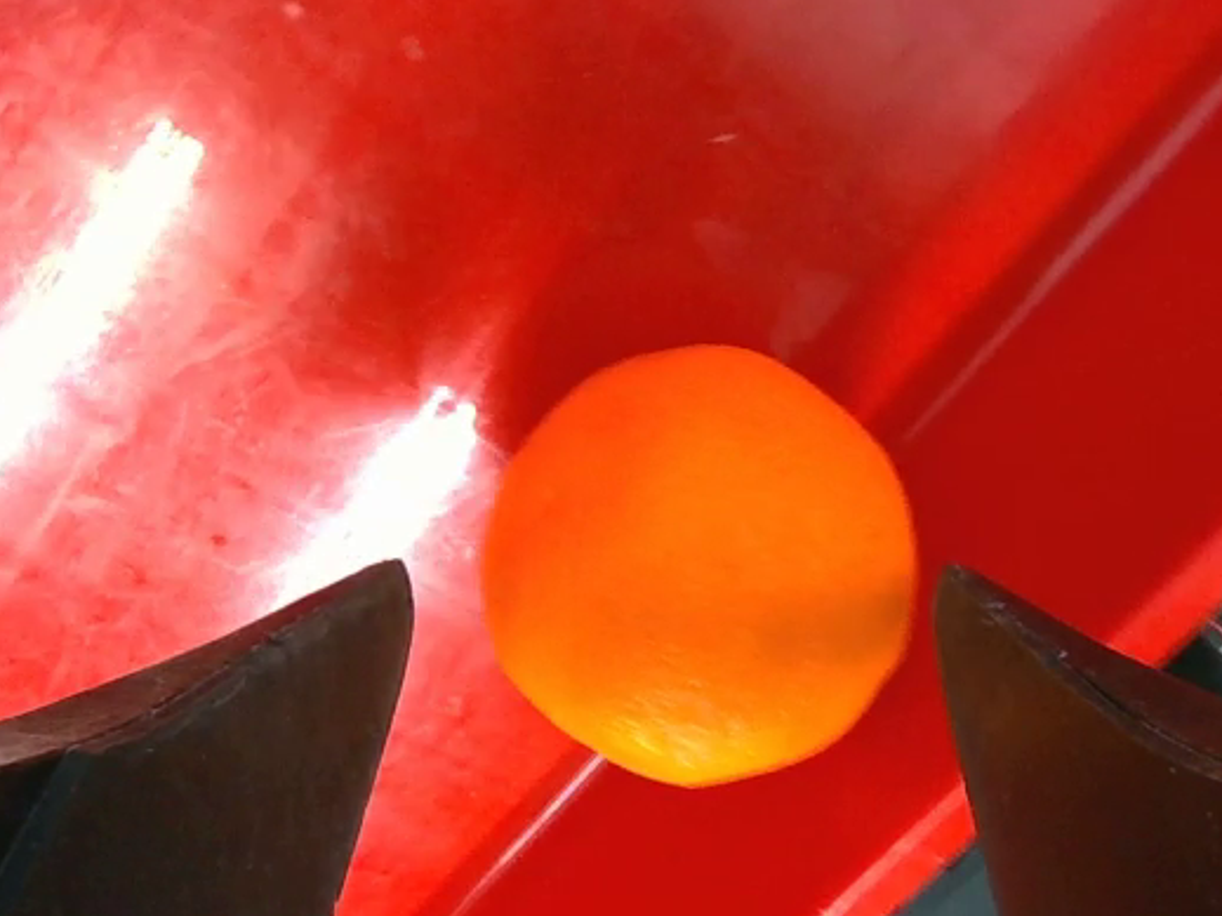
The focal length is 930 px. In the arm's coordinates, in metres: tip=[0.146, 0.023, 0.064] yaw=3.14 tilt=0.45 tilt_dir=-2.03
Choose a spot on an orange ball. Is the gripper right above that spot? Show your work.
Orange ball: pixel (700, 556)
Where the gripper would land: (667, 590)
Offset right in the picture ≈ 0.004 m
Offset up in the picture ≈ 0.011 m
Picture right, in the arm's axes = (cos(yaw), sin(yaw)) = (cos(3.14), sin(3.14)) = (-1.000, 0.002)
Picture up, in the arm's axes = (-sin(yaw), cos(yaw)) = (-0.002, -1.000)
Move = offset right · picture right + offset up · picture up = 0.004 · (-1.000, 0.002) + 0.011 · (-0.002, -1.000) = (-0.004, -0.011) m
New position = tip + move = (0.146, 0.023) + (-0.004, -0.011) = (0.142, 0.012) m
Length of the move = √((-0.004)² + (-0.011)²) = 0.012 m
Lined up (within 0.02 m)? 0.012 < 0.02, so yes
